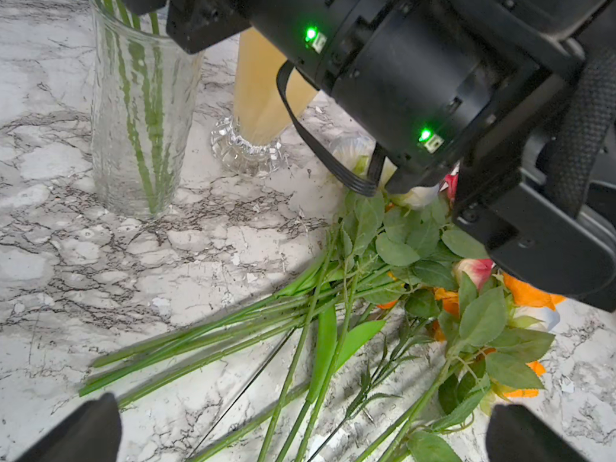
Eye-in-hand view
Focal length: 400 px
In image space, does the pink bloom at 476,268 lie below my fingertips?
No.
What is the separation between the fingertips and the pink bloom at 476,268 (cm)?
37.4 cm.
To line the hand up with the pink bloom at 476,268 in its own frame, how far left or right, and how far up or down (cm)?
To line the gripper up with the pink bloom at 476,268 in its own frame, it should move 18.4 cm to the right and 16.6 cm down.
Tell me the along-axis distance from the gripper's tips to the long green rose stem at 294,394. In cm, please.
Still 17.8 cm.
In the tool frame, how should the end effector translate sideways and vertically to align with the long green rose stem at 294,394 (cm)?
Shift 0.7 cm to the left and 21.9 cm down.
